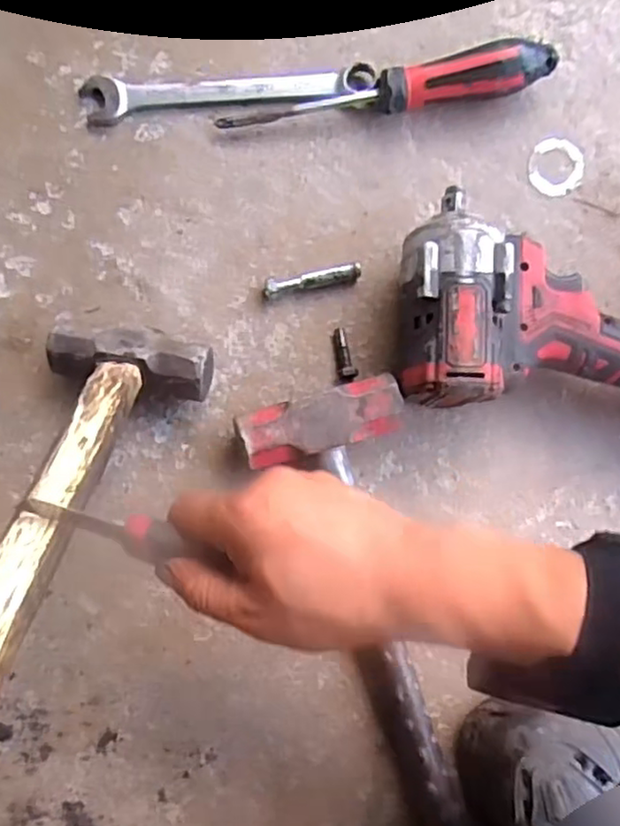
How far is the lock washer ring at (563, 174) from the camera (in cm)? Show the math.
Edges: (556, 137), (556, 197)
True span parallel to the image plane ≈ 4.2 cm
Span in pixels = 197 − 137 = 60 px
Focal length ≈ 650 px
Depth = focal length × true span / span in pixels = 650 × 4.2 / 60 = 45.5 cm
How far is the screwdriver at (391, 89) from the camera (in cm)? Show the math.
Edges: (219, 128), (549, 46)
True span parallel to the image plane ≈ 23.1 cm
Span in pixels = √((549 − 219)² + (128 − 46)²) = 340 px
Depth = focal length × true span / span in pixels = 650 × 23.1 / 340 = 44.2 cm
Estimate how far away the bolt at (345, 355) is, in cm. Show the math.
Edges: (341, 327), (348, 382)
True span parallel to the image plane ≈ 3.9 cm
Span in pixels = √((348 − 341)² + (382 − 327)²) = 55 px
Depth = focal length × true span / span in pixels = 650 × 3.9 / 55 = 46.1 cm
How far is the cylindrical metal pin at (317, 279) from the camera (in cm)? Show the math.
Edges: (261, 291), (361, 272)
True span parallel to the image plane ≈ 7.0 cm
Span in pixels = √((361 − 261)² + (291 − 272)²) = 102 px
Depth = focal length × true span / span in pixels = 650 × 7.0 / 102 = 44.6 cm
